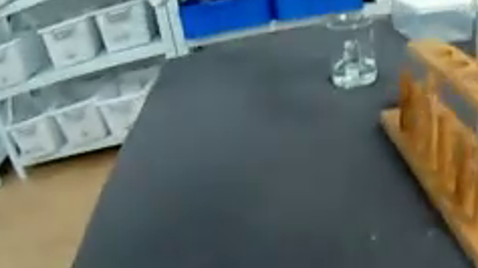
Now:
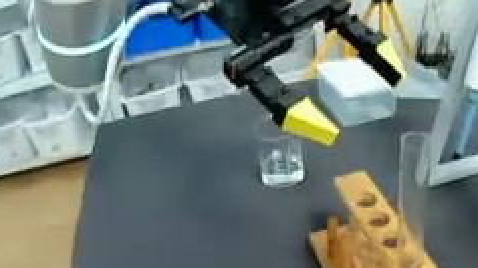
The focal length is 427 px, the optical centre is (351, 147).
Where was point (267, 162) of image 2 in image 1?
[338, 64]
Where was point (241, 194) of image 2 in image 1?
[311, 97]
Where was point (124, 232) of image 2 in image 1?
[181, 127]
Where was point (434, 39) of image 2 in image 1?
out of view
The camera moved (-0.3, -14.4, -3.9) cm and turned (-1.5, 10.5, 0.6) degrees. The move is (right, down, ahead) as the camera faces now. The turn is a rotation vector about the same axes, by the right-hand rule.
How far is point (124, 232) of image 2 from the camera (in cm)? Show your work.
Same point in image 1: (181, 127)
Lens distortion: too large to triangulate
Depth ≈ 48.7 cm
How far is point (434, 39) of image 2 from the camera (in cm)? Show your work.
Same point in image 1: out of view, so can't triangulate
Depth ≈ 292.2 cm
